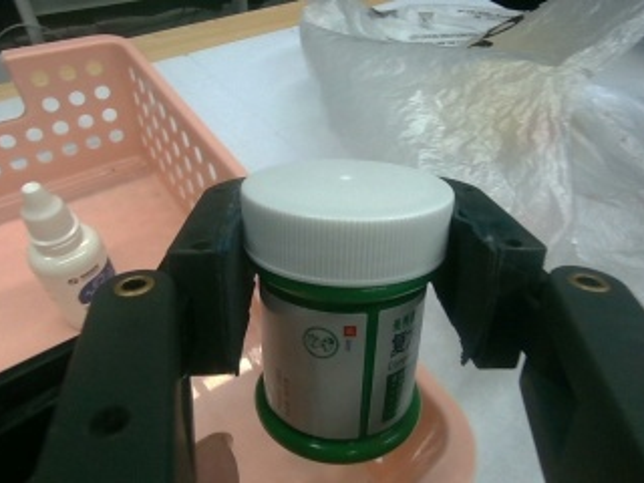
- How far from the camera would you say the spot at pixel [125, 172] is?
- 0.297 m.
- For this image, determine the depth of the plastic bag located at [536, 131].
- 0.207 m.
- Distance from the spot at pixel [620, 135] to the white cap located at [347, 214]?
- 0.409 m.
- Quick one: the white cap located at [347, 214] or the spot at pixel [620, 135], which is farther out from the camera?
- The spot at pixel [620, 135].
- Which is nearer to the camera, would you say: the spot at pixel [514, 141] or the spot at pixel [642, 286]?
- The spot at pixel [514, 141].
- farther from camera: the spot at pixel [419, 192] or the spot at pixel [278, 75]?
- The spot at pixel [278, 75].
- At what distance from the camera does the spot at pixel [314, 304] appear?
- 0.073 m.
